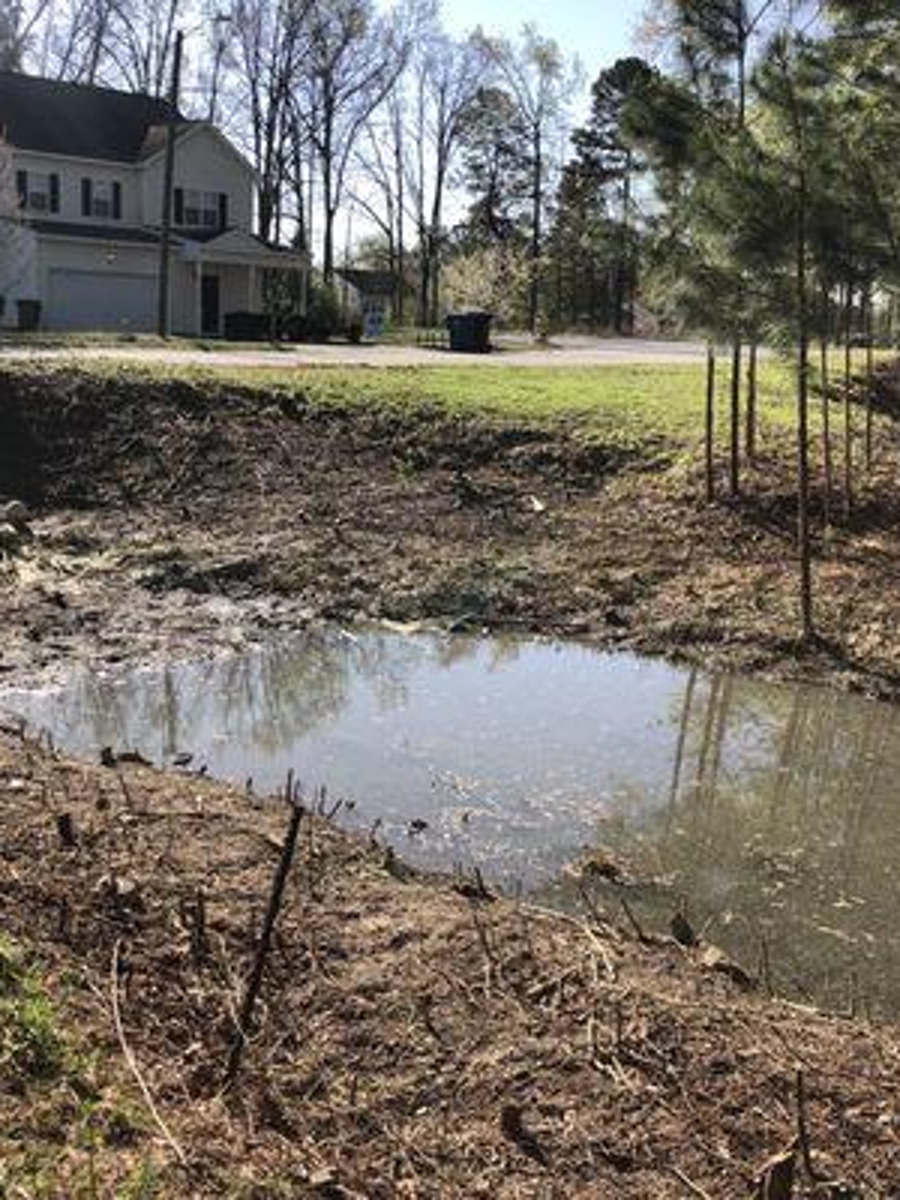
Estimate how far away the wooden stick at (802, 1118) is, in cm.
400.8
